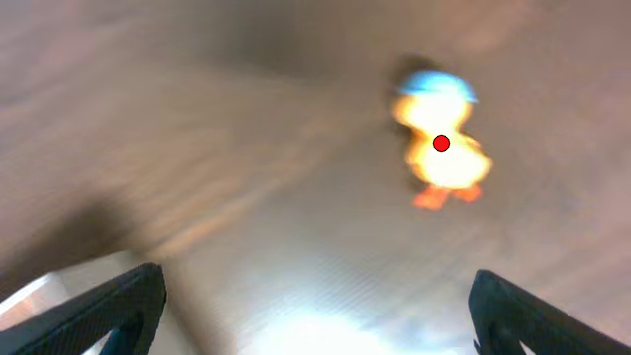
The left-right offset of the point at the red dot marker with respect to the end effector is eleven centimetres right.
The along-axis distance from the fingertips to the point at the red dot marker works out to twenty centimetres.
